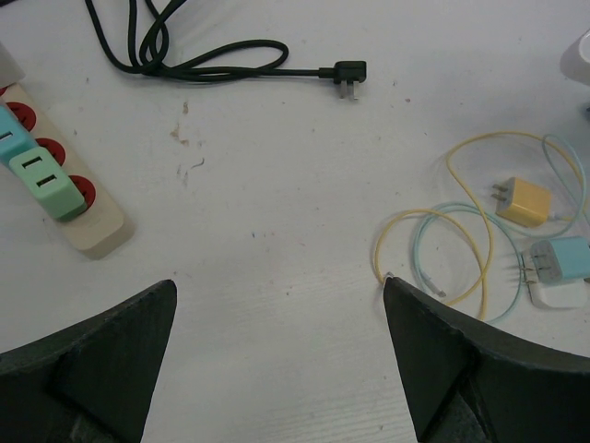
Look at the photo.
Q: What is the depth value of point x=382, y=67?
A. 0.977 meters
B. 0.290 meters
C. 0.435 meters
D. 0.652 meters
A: C. 0.435 meters
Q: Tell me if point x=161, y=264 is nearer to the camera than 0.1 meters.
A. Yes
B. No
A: B. No
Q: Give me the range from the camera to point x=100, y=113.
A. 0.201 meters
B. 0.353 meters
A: B. 0.353 meters
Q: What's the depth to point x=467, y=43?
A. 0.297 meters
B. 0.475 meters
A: B. 0.475 meters
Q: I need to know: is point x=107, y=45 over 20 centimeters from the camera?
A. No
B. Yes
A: B. Yes
